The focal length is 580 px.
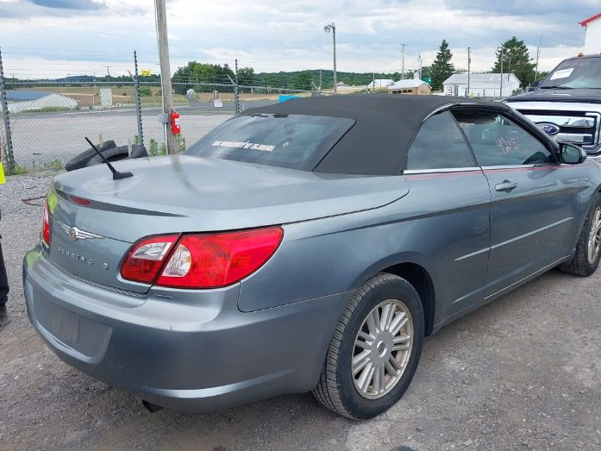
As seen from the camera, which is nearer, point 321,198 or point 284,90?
point 321,198

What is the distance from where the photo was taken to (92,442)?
2.79m

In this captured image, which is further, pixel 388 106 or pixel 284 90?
pixel 284 90

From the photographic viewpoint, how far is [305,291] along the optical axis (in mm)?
2417

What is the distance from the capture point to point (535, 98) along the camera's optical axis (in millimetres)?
7375

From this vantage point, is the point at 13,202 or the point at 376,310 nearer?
the point at 376,310

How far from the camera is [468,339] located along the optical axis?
152 inches

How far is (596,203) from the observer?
4.86m

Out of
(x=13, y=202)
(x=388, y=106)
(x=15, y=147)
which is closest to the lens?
(x=388, y=106)

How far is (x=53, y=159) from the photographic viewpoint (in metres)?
12.9

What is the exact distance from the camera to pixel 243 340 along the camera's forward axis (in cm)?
227

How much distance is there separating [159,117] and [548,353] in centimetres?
815

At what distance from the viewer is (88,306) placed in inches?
95.9

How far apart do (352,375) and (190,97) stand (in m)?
13.5

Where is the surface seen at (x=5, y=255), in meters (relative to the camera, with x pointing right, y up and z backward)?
(-2.83, -0.29, -5.60)

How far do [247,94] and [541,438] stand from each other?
1489 centimetres

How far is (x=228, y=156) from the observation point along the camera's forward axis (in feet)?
11.3

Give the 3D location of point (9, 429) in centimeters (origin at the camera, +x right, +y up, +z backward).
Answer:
(-145, -102, -290)

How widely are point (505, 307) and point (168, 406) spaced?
2.96 m

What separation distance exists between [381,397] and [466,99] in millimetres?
2006

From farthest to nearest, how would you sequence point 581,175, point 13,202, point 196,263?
point 13,202 > point 581,175 > point 196,263

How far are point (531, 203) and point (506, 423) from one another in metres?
1.64

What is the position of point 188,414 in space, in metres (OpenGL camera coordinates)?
(-0.59, -0.99, -3.02)
